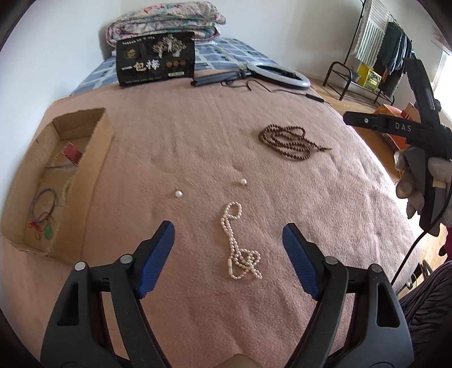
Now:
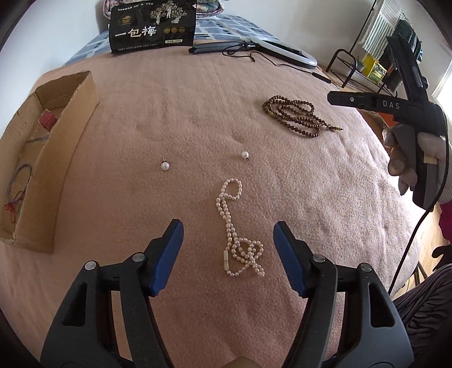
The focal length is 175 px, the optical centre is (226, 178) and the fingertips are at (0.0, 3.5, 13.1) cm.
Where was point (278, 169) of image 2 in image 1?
[272, 191]
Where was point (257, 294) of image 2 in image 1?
[257, 294]
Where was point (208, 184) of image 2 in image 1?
[214, 207]
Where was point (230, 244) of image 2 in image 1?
[233, 254]
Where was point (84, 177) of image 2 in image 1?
[108, 203]
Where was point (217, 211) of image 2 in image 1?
[222, 229]
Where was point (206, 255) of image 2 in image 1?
[214, 263]
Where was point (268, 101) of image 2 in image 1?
[263, 130]
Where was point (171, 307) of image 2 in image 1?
[186, 306]
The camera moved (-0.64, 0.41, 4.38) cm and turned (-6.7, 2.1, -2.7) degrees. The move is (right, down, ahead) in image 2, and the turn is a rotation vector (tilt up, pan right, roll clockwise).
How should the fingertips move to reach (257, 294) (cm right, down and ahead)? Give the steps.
Same point in image 1: (257, 294)
Lens distortion: too large to triangulate
Estimated depth ≈ 13.3 cm
Right of the camera ≈ 2.9 cm
Down from the camera ≈ 10.7 cm
Offset = (right, down, depth) - fingertips = (2.9, 10.7, 13.3) - (0.0, 3.5, 13.1) = (2.9, 7.2, 0.2) cm
Between the fingers? no
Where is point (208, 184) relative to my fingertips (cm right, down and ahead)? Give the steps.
Same point in image 1: (214, 207)
Lens distortion: small
Without the rotation = (214, 207) rotated by (6.7, -2.1, 2.7) degrees = (207, 186)
Parallax in y = 186 - 184 = 2 px, too small to triangulate
Estimated depth ≈ 18.0 cm
Right of the camera = (x - centre x) · depth / focal length = (208 - 226) · 18.0 / 175 = -1.9 cm
Down from the camera = (y - centre y) · depth / focal length = (184 - 178) · 18.0 / 175 = 0.6 cm
Offset = (right, down, depth) - fingertips = (-1.9, 0.6, 18.0) - (0.0, 3.5, 13.1) = (-1.9, -2.9, 4.9) cm
Between the fingers? no
